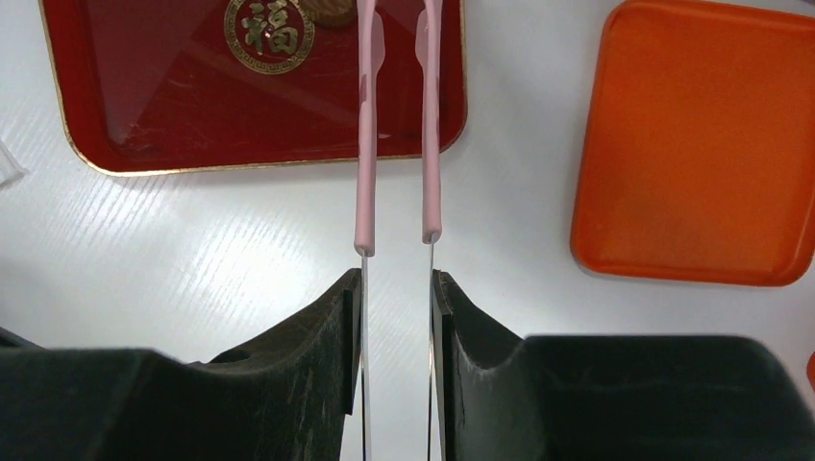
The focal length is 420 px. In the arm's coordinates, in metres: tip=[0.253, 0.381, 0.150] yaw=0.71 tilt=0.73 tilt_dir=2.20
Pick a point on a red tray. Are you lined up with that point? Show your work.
Red tray: pixel (182, 103)
Going straight down, the gripper lands at: (392, 226)
Gap right in the picture ≈ -0.133 m
Gap up in the picture ≈ 0.081 m
Picture right, in the arm's axes = (cos(yaw), sin(yaw)) = (cos(0.71), sin(0.71)) = (0.758, 0.652)
Picture up, in the arm's axes = (-sin(yaw), cos(yaw)) = (-0.652, 0.758)
Move = gap right × picture right + gap up × picture up = -0.133 × (0.758, 0.652) + 0.081 × (-0.652, 0.758) = (-0.154, -0.025) m
Goal = tip + move = (0.253, 0.381) + (-0.154, -0.025) = (0.099, 0.356) m
Length of the move = √((-0.154)² + (-0.025)²) = 0.156 m
Lined up (within 0.02 m)? 0.156 ≥ 0.02, so no
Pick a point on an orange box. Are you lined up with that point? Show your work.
Orange box: pixel (697, 189)
Going straight down, the gripper lands at: (392, 226)
Gap right in the picture ≈ 0.223 m
Gap up in the picture ≈ 0.026 m
Picture right, in the arm's axes = (cos(yaw), sin(yaw)) = (cos(0.71), sin(0.71)) = (0.758, 0.652)
Picture up, in the arm's axes = (-sin(yaw), cos(yaw)) = (-0.652, 0.758)
Move = gap right × picture right + gap up × picture up = 0.223 × (0.758, 0.652) + 0.026 × (-0.652, 0.758) = (0.152, 0.165) m
Goal = tip + move = (0.253, 0.381) + (0.152, 0.165) = (0.405, 0.546) m
Length of the move = √(0.152² + 0.165²) = 0.224 m
Lined up (within 0.02 m)? 0.224 ≥ 0.02, so no
